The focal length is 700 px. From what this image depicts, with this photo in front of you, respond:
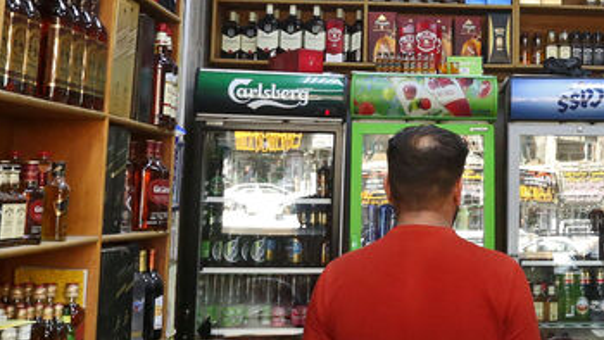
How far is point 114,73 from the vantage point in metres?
2.57

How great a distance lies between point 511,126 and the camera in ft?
12.4

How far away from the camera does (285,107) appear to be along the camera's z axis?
12.8 feet

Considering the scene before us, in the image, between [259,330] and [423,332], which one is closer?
[423,332]

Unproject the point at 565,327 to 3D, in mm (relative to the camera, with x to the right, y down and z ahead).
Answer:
(1565, 932, 3940)

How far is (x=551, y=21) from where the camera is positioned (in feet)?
15.3

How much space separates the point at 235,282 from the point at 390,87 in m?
1.53

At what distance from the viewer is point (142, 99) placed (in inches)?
110

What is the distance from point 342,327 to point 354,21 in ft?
10.7

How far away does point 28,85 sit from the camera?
211 cm

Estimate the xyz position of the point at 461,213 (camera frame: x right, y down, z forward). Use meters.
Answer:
(0.97, 0.26, 4.08)

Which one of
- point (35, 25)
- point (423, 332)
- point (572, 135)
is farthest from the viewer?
point (572, 135)

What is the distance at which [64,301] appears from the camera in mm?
2421

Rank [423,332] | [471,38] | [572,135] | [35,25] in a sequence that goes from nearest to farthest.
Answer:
[423,332] < [35,25] < [572,135] < [471,38]

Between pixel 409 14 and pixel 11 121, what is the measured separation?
9.36 feet

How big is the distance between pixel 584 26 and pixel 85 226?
3646mm

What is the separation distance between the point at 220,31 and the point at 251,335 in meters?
2.03

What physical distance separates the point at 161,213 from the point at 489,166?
1834 millimetres

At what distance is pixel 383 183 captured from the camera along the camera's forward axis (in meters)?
3.99

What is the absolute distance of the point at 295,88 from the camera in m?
3.90

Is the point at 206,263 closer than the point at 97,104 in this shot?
No

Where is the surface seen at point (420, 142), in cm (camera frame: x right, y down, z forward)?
(32, -7, 180)

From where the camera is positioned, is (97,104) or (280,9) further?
(280,9)
